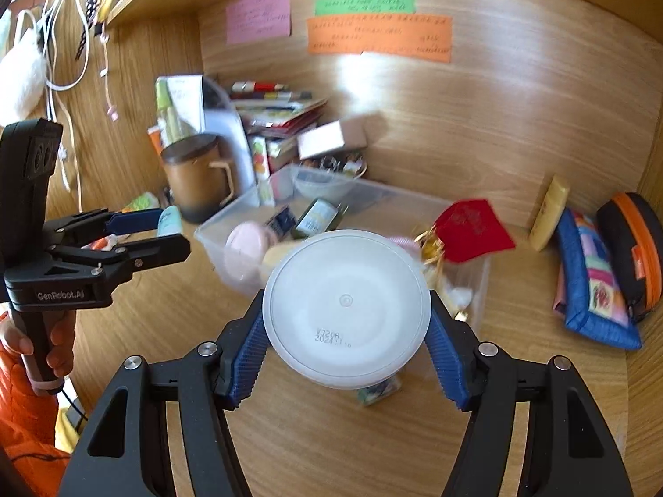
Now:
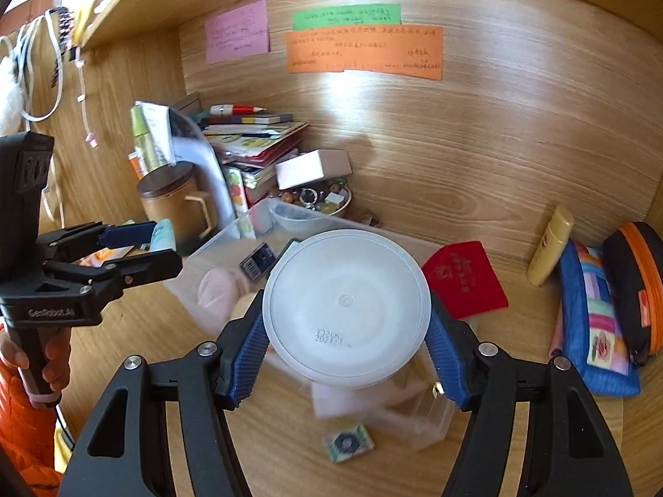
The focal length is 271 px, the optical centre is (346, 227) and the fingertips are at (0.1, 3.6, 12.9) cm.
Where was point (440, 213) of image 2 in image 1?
[448, 182]
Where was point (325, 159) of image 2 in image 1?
[344, 130]
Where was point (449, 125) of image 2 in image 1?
[457, 102]
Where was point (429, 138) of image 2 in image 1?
[439, 114]
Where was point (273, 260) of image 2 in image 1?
[294, 224]
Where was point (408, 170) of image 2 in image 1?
[420, 143]
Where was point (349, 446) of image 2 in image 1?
[377, 385]
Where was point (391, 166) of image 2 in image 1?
[404, 139]
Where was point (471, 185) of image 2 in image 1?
[476, 157]
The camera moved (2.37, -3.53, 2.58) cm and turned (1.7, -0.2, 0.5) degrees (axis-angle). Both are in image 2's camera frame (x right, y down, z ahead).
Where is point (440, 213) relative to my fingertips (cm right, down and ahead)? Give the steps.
In image 1: (448, 182)
Lens distortion: small
With the camera's turn undone = (448, 182) rotated by (-1.7, 0.2, -0.5) degrees = (448, 189)
Disparity in y = 189 - 213 = -24 px
Pixels from centre = 189 - 227 = -38 px
Depth = (focal length × move down - pixels from centre × move ahead) / disparity = (271 × (-3.53) - (-38) × 2.58) / (-24) = (-956.63 - (-98.04)) / (-24) = -858.59 / (-24) = 35.8 cm
Right of the camera ≈ 12.9 cm
Down from the camera ≈ -2.0 cm
From the fingertips = (right, down, depth) - fingertips = (12.9, -2.0, 35.8) - (0.1, 3.6, 12.9) = (12.8, -5.6, 22.9) cm
Between the fingers? no
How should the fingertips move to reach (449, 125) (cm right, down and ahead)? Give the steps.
In image 1: (457, 102)
Lens distortion: too large to triangulate
Depth by eye ≈ 28.3 cm
Right of the camera ≈ 12.0 cm
Down from the camera ≈ -12.0 cm
From the fingertips = (right, down, depth) - fingertips = (12.0, -12.0, 28.3) - (0.1, 3.6, 12.9) = (11.9, -15.6, 15.4) cm
Between the fingers? no
